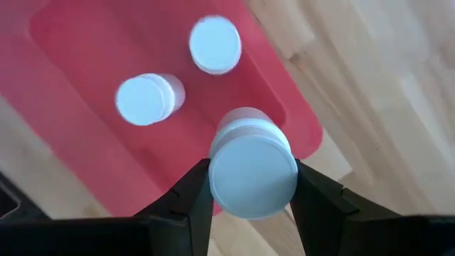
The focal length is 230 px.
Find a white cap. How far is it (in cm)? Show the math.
Pixel: (215, 43)
Edges: (215, 16), (215, 74)
Size in pixels = 74 - 16 = 58 px
Physical size: about 4.0 cm
Distance from the camera = focal length * physical size / size in pixels = 230 * 4.0 / 58 = 15.9 cm
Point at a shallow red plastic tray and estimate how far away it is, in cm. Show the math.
Pixel: (81, 43)
Edges: (15, 108), (309, 108)
Size in pixels = 309 - 15 = 294 px
Physical size: about 31.5 cm
Distance from the camera = focal length * physical size / size in pixels = 230 * 31.5 / 294 = 24.6 cm
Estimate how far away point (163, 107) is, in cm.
17.1
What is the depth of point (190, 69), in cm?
23.5
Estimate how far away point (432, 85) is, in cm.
23.8
